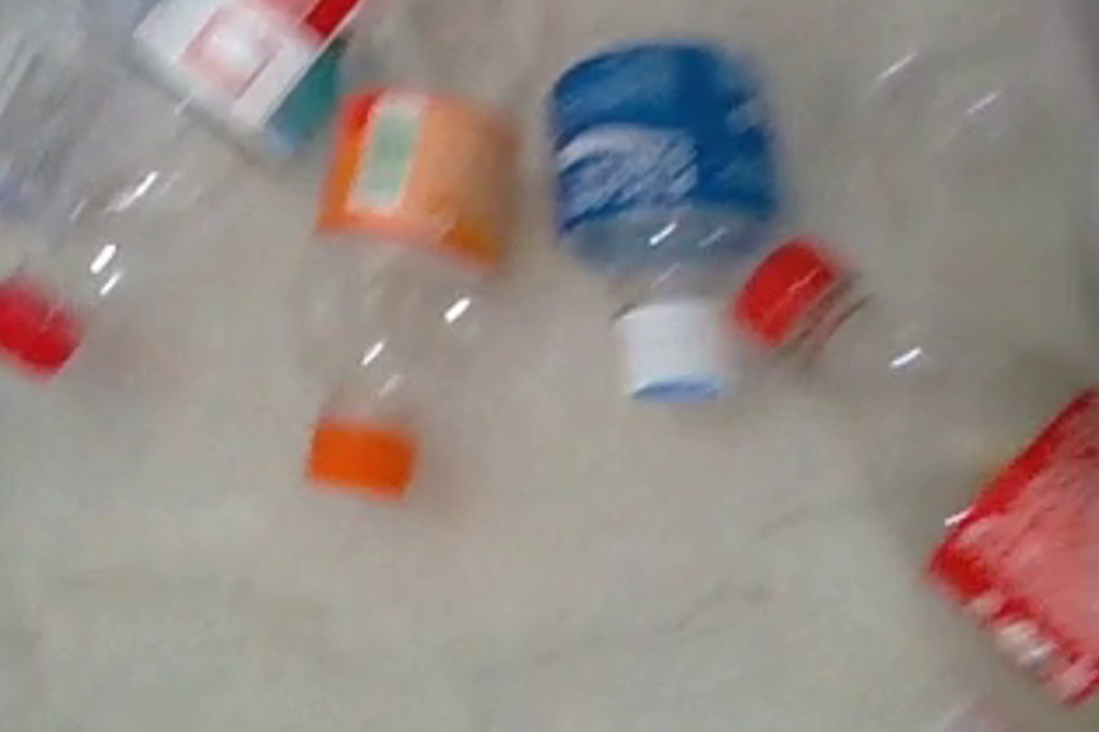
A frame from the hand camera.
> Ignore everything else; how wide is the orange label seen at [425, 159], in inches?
Somewhere near 2.0 inches.
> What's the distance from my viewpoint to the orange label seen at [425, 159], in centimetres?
38.3 centimetres, roughly.
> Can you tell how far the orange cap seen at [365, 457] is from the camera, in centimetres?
The camera is 38.4 centimetres from the orange cap seen at [365, 457].
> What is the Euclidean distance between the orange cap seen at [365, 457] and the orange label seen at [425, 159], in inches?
About 3.3 inches, straight-line.
